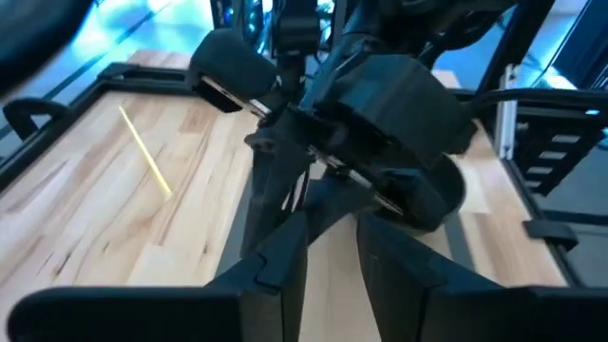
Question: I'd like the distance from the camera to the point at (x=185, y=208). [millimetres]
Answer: 410 millimetres

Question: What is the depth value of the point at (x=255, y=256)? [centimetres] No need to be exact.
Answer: 7 centimetres

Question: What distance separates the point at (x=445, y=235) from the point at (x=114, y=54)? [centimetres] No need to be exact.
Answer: 301 centimetres

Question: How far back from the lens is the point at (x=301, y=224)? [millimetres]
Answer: 93 millimetres

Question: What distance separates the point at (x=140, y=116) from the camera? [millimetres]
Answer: 551 millimetres

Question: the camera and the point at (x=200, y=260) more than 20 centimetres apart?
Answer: Yes

